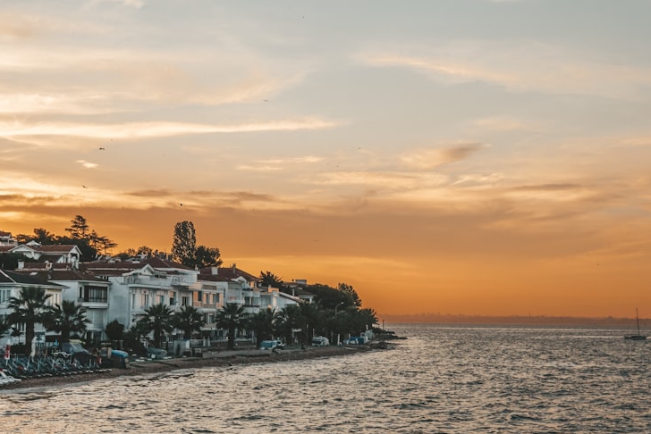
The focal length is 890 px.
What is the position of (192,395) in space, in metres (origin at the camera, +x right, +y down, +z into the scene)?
(-10.29, 13.82, 68.91)

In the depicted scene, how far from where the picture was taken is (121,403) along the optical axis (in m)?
61.4

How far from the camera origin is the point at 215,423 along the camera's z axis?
53087mm

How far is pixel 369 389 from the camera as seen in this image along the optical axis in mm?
79915

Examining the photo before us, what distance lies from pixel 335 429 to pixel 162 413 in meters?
11.7

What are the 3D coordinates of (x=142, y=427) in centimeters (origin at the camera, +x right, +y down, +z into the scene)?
(-1036, 1193, 5026)

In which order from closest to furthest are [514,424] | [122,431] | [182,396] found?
[122,431] → [514,424] → [182,396]

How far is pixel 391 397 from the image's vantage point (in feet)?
238

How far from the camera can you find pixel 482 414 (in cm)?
6189

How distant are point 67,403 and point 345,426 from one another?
19.7 m

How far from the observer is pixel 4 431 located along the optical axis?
4595cm

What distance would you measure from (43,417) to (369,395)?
3034 centimetres

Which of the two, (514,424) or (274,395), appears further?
(274,395)

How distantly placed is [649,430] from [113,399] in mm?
35803

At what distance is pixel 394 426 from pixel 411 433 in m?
3.17

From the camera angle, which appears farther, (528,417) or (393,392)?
(393,392)

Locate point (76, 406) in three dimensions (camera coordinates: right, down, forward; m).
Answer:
(-16.36, 12.49, 58.13)

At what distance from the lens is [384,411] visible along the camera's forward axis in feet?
205

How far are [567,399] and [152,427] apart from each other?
127ft

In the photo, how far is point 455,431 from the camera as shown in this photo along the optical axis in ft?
173

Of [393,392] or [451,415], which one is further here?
[393,392]

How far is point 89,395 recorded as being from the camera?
65958 millimetres

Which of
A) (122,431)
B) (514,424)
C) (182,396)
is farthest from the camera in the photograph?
(182,396)
